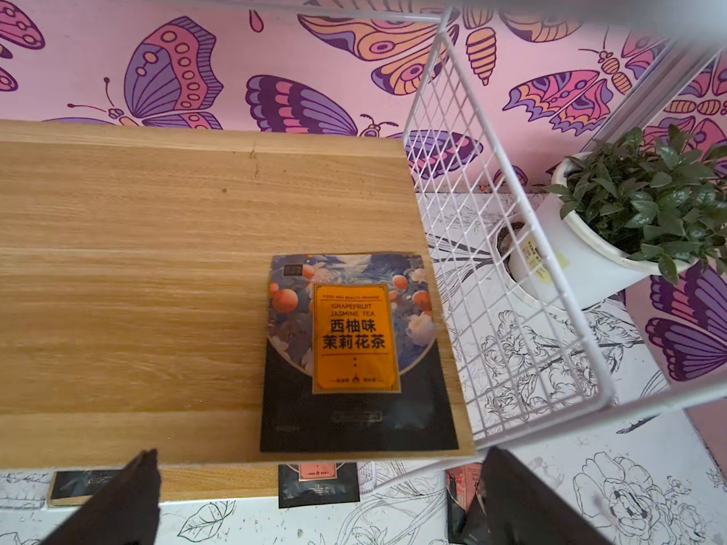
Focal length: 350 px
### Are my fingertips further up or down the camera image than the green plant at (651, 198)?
down

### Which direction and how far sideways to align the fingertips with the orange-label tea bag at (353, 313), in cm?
right by 1.3cm

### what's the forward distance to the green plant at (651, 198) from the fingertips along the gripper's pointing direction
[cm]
28.0cm

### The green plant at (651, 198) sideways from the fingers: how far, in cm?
right by 32.4cm

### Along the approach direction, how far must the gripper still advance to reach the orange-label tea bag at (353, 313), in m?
0.079m

